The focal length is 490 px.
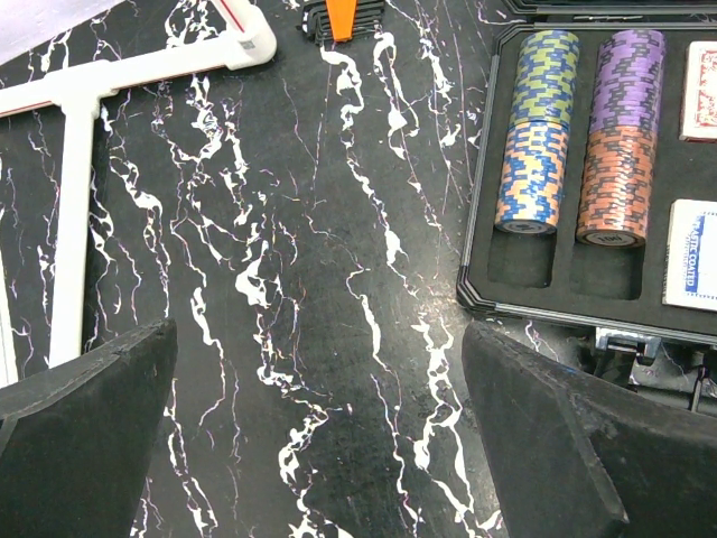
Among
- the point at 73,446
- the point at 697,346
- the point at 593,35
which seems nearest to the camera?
the point at 73,446

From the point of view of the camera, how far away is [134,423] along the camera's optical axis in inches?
4.48

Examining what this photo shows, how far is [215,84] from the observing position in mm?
458

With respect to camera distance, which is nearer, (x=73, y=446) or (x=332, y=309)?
(x=73, y=446)

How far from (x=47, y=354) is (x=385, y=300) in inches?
12.97

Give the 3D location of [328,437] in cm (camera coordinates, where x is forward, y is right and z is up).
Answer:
(38.1, -2.4, -13.3)

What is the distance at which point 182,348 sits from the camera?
16.44 inches

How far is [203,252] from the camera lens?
43.0 centimetres

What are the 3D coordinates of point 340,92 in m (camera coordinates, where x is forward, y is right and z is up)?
(0.431, -0.017, 0.157)

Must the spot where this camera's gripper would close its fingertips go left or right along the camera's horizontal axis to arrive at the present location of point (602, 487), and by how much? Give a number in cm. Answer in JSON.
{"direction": "right", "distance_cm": 5.1}

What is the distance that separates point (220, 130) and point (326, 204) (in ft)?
0.43

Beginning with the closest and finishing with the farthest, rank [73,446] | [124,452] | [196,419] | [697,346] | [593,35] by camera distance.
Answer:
[73,446], [124,452], [697,346], [593,35], [196,419]

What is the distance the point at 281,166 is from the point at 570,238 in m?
0.24

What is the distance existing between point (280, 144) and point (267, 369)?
7.84 inches

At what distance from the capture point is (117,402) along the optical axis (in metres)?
0.10

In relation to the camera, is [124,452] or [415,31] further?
[415,31]

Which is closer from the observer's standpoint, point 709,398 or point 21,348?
point 709,398

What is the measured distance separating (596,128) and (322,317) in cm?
23.8

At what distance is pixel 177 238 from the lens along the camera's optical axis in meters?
0.44

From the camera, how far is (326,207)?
1.361 ft

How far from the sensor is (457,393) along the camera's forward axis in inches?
14.52

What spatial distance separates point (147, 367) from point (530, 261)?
275 millimetres

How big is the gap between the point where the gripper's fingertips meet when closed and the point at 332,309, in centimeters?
25.0

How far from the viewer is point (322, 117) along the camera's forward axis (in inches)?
16.94

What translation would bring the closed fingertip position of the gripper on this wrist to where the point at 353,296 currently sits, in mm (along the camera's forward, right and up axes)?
(248, 8, -3)

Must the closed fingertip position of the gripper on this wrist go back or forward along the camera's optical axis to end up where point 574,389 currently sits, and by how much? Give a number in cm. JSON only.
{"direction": "back", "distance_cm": 5.5}

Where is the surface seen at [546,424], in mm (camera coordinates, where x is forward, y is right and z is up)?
(97, 37, -30)
